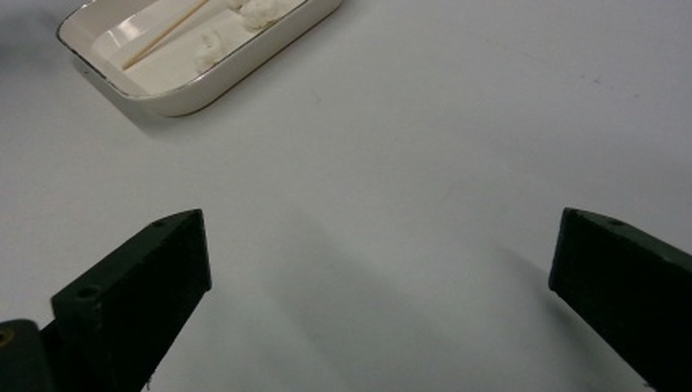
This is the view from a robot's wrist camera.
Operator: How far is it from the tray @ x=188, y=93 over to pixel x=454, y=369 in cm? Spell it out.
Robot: sixteen centimetres
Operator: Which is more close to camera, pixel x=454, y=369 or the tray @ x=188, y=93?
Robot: pixel x=454, y=369
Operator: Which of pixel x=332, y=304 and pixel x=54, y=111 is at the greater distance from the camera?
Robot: pixel x=54, y=111
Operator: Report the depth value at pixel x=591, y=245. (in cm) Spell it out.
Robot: eight centimetres
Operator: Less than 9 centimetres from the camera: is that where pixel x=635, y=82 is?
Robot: nope
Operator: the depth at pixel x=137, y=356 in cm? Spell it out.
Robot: six centimetres
